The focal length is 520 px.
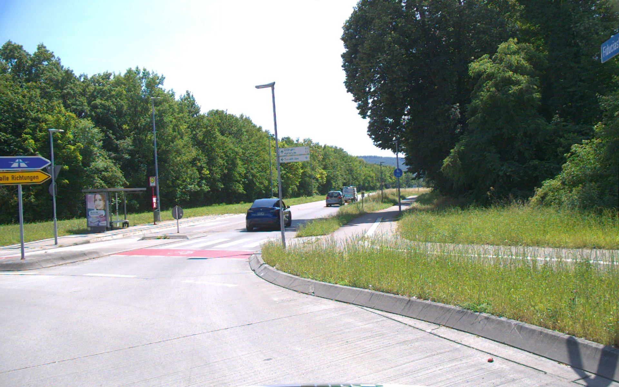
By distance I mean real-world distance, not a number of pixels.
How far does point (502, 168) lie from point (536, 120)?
3.10 meters

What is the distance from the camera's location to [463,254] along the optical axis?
8971 millimetres

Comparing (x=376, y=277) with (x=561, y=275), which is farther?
(x=376, y=277)

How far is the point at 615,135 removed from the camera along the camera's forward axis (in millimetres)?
16740

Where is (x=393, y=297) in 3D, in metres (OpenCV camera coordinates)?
(1.06, 1.37, 6.97)

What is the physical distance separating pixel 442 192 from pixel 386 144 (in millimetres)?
8057

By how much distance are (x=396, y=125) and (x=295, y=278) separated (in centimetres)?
2922

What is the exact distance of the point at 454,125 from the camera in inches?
1387

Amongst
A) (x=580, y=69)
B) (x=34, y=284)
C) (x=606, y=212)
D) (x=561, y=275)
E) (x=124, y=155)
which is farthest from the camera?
(x=124, y=155)

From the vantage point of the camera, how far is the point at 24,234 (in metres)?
26.0

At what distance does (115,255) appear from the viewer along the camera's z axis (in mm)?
16359

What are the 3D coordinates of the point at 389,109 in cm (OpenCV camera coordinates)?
(507, -525, 3529)

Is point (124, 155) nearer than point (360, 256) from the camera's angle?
No

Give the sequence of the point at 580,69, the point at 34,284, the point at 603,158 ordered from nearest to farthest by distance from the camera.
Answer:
the point at 34,284
the point at 603,158
the point at 580,69

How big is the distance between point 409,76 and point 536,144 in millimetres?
13336

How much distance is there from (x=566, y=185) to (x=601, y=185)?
1.19 metres

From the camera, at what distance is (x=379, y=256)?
903 centimetres

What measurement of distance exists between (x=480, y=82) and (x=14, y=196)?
34.8 meters

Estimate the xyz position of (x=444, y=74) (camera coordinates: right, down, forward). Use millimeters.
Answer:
(8940, -7545, 35728)

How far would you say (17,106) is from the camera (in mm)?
42750

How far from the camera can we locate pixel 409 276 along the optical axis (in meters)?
7.42

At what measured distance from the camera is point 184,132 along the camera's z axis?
61.5 m

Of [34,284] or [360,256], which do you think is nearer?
[360,256]
